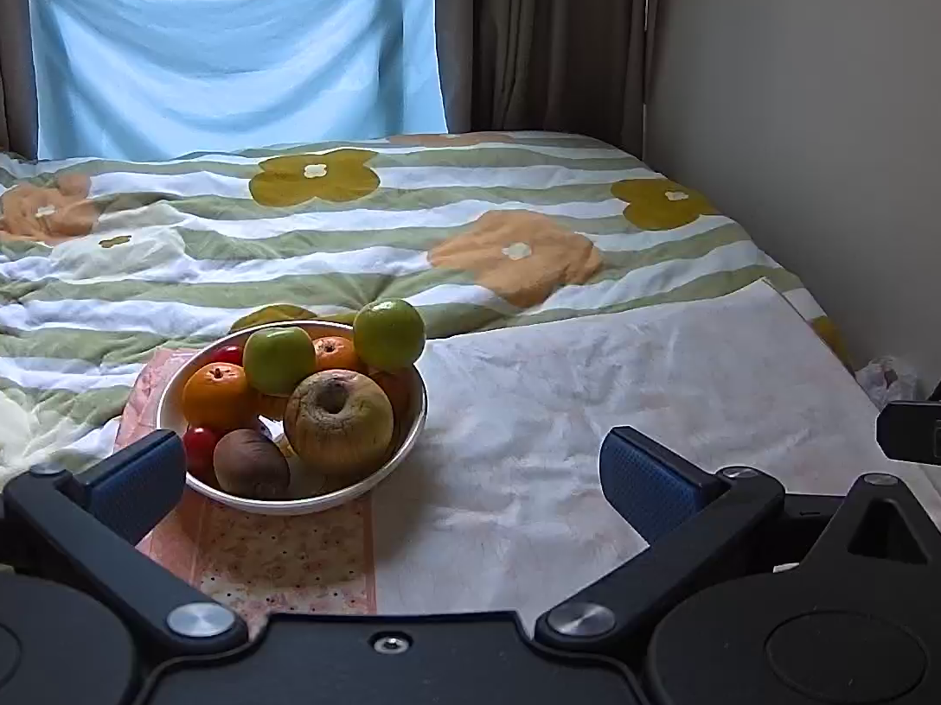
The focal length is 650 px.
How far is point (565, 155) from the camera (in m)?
1.432
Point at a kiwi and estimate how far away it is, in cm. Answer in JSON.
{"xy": [248, 466], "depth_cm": 39.4}
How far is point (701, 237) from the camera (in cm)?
104.5
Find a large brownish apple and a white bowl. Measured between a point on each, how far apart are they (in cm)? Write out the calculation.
Large brownish apple: pixel (340, 419), depth ≈ 40.6 cm
White bowl: pixel (306, 504), depth ≈ 37.9 cm
Difference in the image plane ≈ 5.3 cm
Depth difference = 40.6 − 37.9 = 2.7 cm
Distance = √(difference in the image plane² + depth difference²) = √(5.3² + 2.7²) = 5.9 cm
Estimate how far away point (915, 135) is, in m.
0.770
